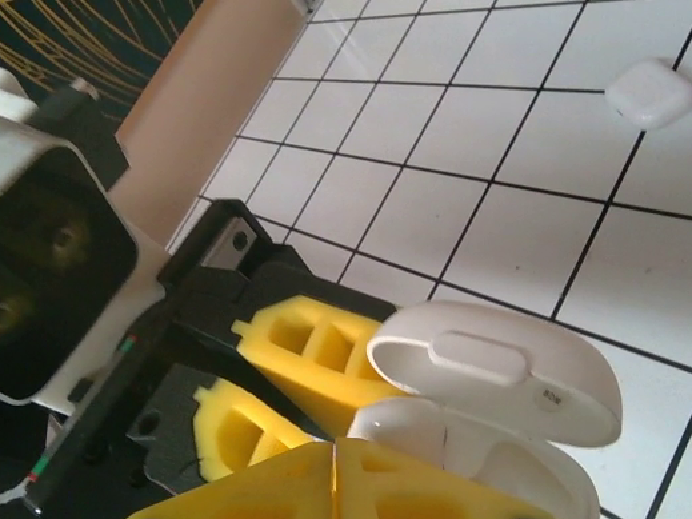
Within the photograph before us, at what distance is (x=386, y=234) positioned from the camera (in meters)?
0.506

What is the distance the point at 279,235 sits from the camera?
0.590 m

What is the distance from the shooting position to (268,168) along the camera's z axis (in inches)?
26.01

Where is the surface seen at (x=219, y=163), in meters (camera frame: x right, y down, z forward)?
(-0.177, -0.133, 0.730)

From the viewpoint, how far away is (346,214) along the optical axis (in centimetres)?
54.8

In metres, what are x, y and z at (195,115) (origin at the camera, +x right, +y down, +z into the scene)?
(-0.222, -0.212, 0.771)

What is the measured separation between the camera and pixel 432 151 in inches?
20.58

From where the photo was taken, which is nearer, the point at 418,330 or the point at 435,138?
the point at 418,330

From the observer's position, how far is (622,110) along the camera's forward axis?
420 millimetres

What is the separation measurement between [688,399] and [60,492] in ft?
1.113

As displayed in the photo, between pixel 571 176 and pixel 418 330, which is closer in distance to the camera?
pixel 418 330

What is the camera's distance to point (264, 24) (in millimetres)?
820

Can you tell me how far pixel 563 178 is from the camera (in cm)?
43.1

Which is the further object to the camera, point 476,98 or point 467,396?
point 476,98

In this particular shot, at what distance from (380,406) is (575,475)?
0.142 ft

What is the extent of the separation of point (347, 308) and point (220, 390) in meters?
0.034

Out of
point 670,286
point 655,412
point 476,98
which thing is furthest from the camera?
point 476,98

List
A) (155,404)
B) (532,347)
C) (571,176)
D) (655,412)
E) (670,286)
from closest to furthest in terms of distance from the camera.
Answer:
(532,347) → (155,404) → (655,412) → (670,286) → (571,176)

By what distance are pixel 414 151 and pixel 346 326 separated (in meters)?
0.438

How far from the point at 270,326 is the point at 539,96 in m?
0.437

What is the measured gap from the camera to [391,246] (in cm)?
49.7

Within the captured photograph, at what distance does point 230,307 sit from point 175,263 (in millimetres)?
29

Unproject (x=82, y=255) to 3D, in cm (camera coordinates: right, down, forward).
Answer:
(-5.1, -0.1, 10.0)
